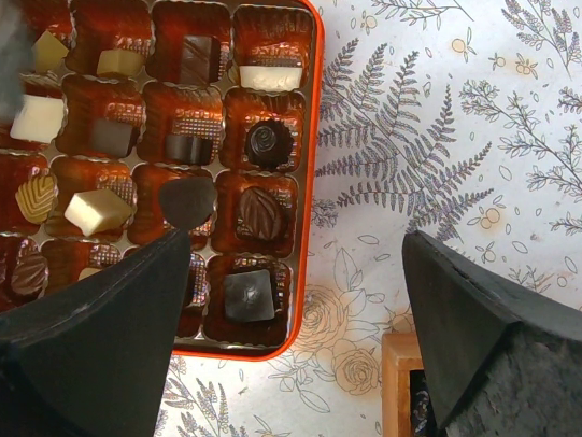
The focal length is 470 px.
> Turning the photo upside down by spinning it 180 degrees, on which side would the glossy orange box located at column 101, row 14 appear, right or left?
right
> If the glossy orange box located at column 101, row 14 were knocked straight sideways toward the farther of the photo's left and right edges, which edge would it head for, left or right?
right
